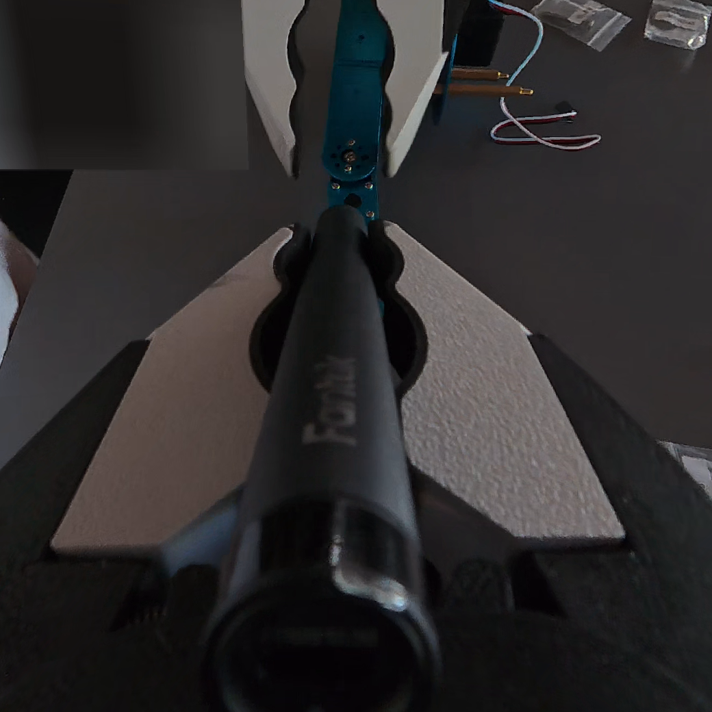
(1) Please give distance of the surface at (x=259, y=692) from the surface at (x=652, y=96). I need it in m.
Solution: Around 0.411m
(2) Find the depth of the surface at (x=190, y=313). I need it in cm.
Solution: Around 10.0cm
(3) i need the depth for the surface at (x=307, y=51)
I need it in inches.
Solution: Around 14.1in
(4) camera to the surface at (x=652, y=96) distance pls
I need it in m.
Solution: Around 0.345m
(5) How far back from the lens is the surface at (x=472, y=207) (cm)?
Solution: Around 31.3cm
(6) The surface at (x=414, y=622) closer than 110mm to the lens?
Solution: Yep
